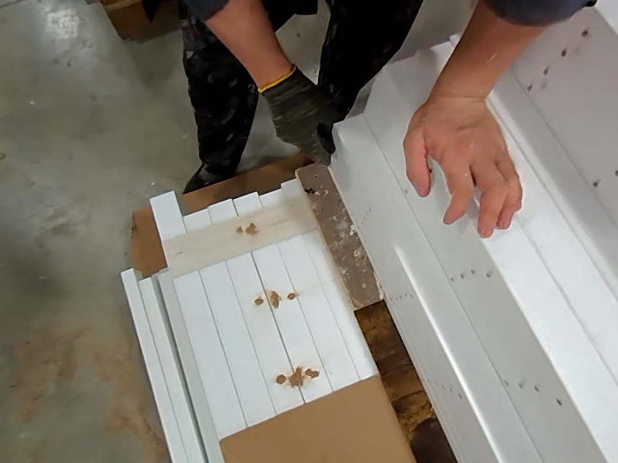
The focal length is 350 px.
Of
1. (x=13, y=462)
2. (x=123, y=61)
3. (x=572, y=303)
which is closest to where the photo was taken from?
(x=572, y=303)

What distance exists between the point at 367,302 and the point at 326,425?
196 mm

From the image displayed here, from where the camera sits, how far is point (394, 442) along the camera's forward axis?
1.717 feet

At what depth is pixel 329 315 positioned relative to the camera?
0.585 meters

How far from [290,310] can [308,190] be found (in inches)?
8.30

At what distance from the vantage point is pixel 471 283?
1.367 ft

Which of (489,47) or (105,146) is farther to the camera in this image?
(105,146)

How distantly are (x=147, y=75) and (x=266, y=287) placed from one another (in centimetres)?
96.1

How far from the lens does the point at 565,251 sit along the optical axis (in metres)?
0.370

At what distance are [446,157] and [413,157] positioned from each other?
31mm

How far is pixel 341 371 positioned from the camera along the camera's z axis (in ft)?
1.831

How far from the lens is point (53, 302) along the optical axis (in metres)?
0.921

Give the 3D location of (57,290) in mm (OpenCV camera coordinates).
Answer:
(-696, 162, 925)

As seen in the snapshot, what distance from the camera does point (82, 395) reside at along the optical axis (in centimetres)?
84.3

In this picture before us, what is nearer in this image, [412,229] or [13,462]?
[412,229]

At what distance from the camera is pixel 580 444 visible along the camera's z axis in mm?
341

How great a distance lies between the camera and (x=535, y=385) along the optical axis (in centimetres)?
37.1

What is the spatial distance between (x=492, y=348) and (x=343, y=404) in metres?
0.240

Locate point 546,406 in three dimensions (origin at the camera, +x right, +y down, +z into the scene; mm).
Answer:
(234, 174, 365)

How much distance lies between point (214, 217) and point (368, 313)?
0.313 metres

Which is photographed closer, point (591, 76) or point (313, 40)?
point (591, 76)

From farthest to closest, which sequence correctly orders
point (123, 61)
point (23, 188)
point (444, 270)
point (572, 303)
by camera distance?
point (123, 61)
point (23, 188)
point (444, 270)
point (572, 303)

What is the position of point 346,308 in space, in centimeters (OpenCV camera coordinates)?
(5.9, 12.8, 59.1)
